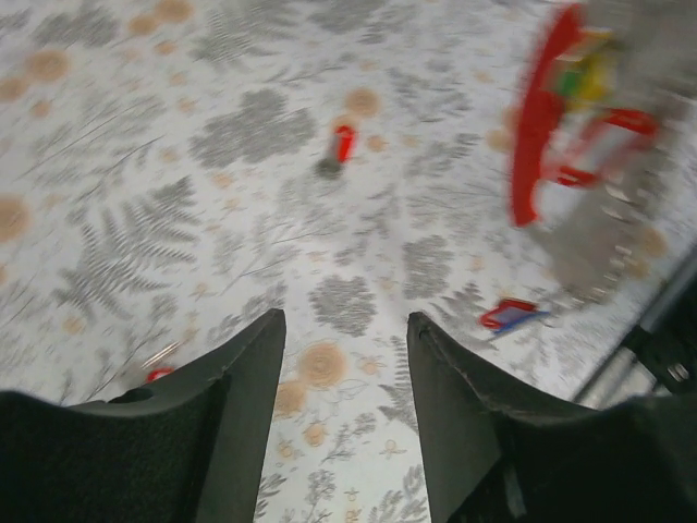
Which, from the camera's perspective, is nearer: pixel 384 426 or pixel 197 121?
pixel 384 426

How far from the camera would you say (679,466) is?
32mm

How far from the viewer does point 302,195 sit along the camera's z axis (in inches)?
16.63

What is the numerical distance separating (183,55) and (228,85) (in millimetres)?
62

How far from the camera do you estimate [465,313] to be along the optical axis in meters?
0.409

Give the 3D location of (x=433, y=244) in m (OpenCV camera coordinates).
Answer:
(0.083, -0.023, 0.426)

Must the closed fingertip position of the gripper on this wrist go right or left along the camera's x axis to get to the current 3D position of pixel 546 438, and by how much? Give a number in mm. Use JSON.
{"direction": "right", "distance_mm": 26}

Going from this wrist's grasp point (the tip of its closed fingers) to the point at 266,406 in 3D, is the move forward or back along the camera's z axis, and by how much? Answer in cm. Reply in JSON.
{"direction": "back", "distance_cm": 2.5}

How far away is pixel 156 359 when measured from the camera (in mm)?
354

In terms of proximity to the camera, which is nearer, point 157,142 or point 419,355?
point 419,355

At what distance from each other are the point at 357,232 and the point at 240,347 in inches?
12.54

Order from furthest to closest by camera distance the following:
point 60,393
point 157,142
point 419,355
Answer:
point 157,142
point 60,393
point 419,355

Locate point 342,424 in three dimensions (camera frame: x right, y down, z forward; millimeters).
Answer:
(-7, 134, 360)

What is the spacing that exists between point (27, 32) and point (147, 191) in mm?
226

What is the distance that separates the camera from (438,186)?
17.68 inches

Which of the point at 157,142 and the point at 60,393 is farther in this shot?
the point at 157,142

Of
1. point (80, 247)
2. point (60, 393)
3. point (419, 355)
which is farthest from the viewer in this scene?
point (80, 247)

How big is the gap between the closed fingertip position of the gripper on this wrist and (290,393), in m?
0.235

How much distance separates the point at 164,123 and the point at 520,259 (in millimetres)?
388

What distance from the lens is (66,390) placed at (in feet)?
1.105

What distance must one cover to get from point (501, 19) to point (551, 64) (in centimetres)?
42.6

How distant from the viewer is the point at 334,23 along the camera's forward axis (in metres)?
0.500

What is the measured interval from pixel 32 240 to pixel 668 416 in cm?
45.7

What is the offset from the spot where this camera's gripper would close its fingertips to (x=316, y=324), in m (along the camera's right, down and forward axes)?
(-0.028, 0.033, 0.235)

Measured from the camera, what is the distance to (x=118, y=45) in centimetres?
44.7

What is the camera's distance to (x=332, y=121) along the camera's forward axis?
17.93 inches

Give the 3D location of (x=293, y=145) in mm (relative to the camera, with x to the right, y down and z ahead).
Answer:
(-60, -126, 439)
